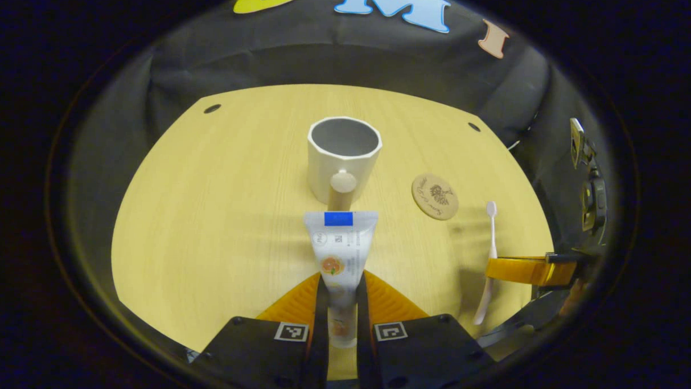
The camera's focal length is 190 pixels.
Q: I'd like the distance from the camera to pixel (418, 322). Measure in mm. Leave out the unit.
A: 61
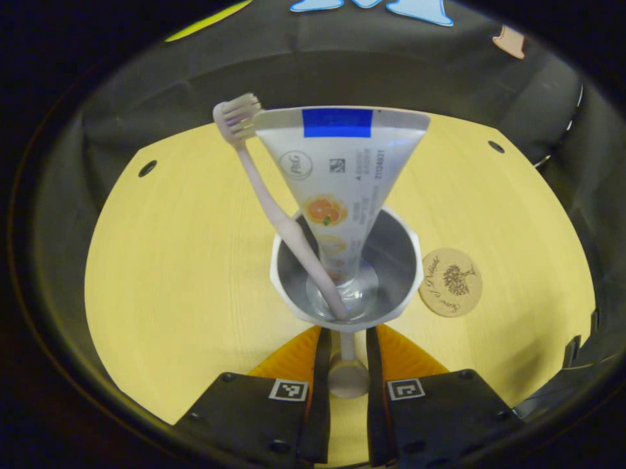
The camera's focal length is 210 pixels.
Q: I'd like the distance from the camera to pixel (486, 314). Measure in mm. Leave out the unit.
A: 192
